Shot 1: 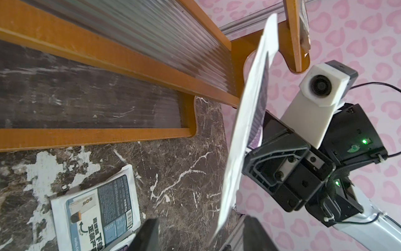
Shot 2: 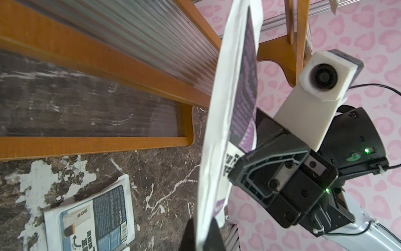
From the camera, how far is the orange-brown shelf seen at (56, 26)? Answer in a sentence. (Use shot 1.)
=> The orange-brown shelf seen at (56, 26) sits about 11.9 centimetres away.
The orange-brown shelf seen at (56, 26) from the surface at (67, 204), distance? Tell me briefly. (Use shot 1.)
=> Roughly 21.5 centimetres.
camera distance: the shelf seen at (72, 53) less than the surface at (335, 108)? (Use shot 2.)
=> yes
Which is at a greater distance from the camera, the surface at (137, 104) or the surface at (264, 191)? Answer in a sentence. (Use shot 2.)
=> The surface at (137, 104) is deeper.
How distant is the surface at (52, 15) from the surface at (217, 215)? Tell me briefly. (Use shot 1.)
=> Estimated: 60.5 centimetres.
